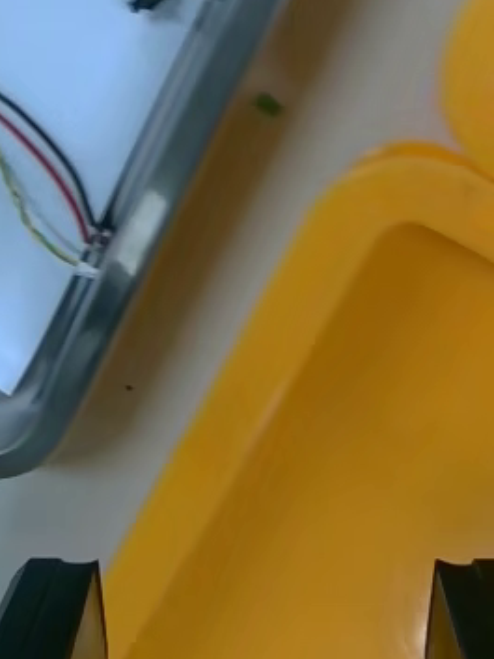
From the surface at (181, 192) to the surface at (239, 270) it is 4.2 cm.
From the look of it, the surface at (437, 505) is 25.4 cm from the camera.
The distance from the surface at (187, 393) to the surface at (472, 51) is 15.7 cm.
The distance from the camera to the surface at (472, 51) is 13.8 cm.
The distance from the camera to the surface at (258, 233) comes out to 23.1 cm.
